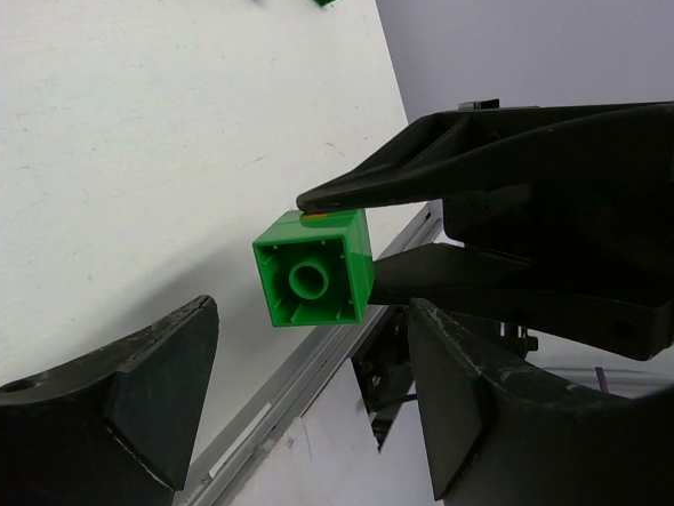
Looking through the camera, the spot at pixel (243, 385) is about 326 mm away.
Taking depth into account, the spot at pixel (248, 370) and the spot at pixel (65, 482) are 273 mm apart.
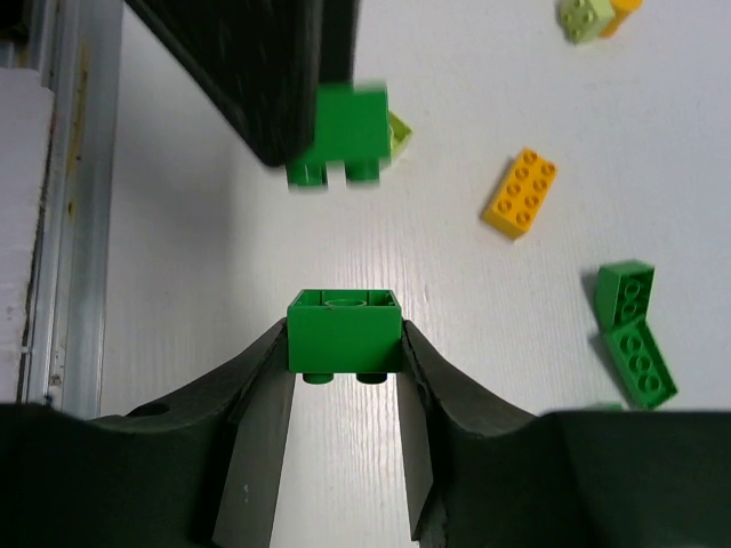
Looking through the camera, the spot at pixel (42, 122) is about 292 mm away.
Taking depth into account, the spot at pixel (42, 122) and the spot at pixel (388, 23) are 268 mm apart.
